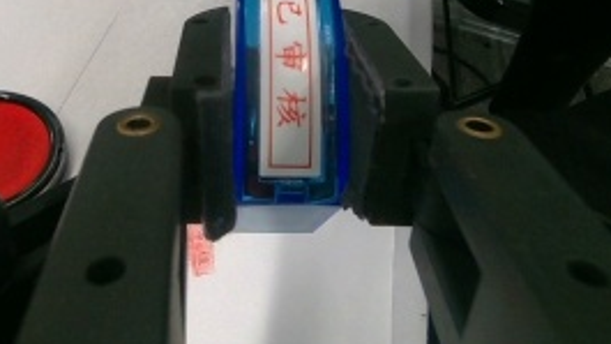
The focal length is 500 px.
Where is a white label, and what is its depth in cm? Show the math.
Position in the image: (289, 128)
Opposite edges: (261, 76), (319, 76)
Apparent size = 319 - 261 = 58 px
Physical size ~ 1.1 cm
Depth = focal length * physical size / apparent size = 500 * 1.1 / 58 = 9.5 cm
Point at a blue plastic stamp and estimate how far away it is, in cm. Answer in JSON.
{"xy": [291, 63], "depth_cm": 10.1}
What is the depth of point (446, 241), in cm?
8.0
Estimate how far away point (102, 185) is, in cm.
6.5
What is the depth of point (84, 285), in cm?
5.1
